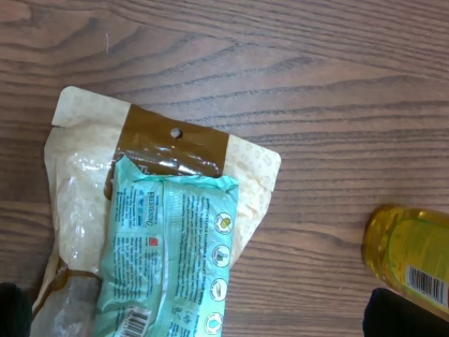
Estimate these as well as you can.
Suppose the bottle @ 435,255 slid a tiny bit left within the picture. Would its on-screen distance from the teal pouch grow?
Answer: No.
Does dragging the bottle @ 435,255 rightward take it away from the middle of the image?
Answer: Yes.
